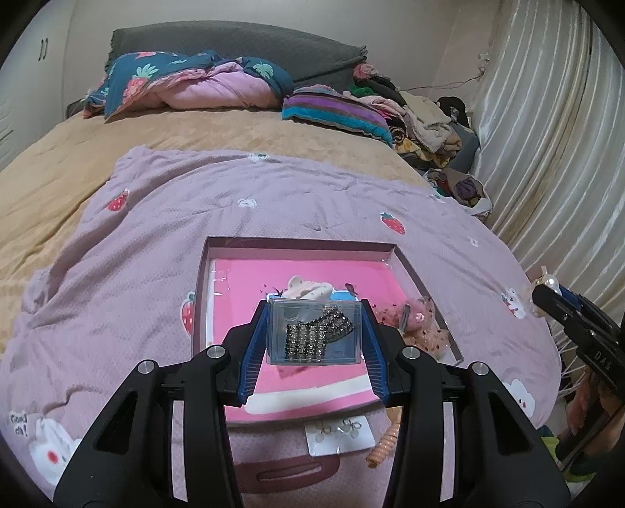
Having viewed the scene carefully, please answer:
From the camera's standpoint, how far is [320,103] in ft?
3.342

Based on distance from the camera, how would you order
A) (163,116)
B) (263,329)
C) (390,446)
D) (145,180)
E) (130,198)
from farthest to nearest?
(163,116) > (145,180) > (130,198) > (390,446) > (263,329)

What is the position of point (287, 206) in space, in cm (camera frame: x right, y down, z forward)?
(-4.6, -8.1, 45.0)

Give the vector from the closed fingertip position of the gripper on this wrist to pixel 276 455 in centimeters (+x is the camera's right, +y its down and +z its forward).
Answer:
(-3.3, 15.5, 2.9)

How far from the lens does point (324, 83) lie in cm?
162.6

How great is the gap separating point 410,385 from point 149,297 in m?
0.286

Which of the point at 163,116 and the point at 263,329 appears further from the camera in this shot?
the point at 163,116

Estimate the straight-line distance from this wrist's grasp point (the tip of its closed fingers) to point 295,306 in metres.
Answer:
0.027

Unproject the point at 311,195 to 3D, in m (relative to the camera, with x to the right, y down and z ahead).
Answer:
(-0.001, -0.113, 0.502)

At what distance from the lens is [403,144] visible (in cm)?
155.8

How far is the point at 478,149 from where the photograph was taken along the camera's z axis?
151.8 cm

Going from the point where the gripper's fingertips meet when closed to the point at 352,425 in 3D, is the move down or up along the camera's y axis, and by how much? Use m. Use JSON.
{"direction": "down", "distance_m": 0.137}

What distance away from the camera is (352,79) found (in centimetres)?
165.0

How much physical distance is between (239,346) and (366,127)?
4.123 ft

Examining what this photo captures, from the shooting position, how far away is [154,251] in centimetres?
28.1

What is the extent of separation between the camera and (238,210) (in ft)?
1.313

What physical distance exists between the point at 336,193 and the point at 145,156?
474 millimetres

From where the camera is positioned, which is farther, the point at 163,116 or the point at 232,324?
the point at 163,116

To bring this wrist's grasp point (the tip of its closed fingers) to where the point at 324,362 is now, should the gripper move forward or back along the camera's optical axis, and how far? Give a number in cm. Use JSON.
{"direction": "back", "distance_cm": 3.1}

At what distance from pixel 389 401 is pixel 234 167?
541mm

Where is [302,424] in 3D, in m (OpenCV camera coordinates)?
(-0.009, 0.170, 0.189)

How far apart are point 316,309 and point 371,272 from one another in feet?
0.955

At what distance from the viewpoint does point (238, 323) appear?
25.7 centimetres

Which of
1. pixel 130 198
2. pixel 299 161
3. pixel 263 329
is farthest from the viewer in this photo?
pixel 299 161

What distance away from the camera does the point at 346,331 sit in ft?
0.344

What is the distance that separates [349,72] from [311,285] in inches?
80.01

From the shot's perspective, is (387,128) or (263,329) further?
(387,128)
